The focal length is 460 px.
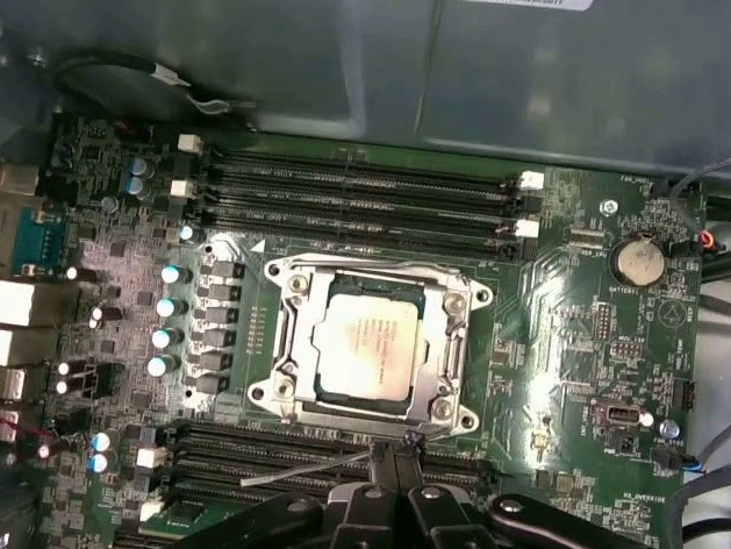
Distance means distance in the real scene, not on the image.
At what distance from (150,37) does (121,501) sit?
0.642ft

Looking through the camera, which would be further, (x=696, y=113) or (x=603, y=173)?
(x=603, y=173)

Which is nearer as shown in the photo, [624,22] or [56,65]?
[624,22]

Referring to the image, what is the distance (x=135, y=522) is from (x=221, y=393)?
70 mm

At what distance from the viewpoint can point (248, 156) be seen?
0.704ft

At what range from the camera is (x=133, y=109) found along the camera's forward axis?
20.7cm

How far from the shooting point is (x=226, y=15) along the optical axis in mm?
136

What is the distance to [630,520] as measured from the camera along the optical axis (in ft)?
0.66

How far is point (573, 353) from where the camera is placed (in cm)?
20.6

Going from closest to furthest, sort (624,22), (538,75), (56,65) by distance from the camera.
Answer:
(624,22) → (538,75) → (56,65)

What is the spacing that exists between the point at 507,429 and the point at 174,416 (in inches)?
5.95

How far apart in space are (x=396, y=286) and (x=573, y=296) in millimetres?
80

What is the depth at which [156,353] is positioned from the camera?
212mm

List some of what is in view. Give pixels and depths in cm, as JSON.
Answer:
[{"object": "socket", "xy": [456, 379], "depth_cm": 20.1}, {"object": "cpu", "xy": [364, 346], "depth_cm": 20.1}]

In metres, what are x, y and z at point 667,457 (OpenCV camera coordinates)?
(0.129, 0.078, 0.194)

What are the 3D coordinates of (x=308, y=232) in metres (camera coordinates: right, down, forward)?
(-0.026, -0.019, 0.212)

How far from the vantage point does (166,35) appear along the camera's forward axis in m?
0.15

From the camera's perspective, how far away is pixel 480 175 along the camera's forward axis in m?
0.21
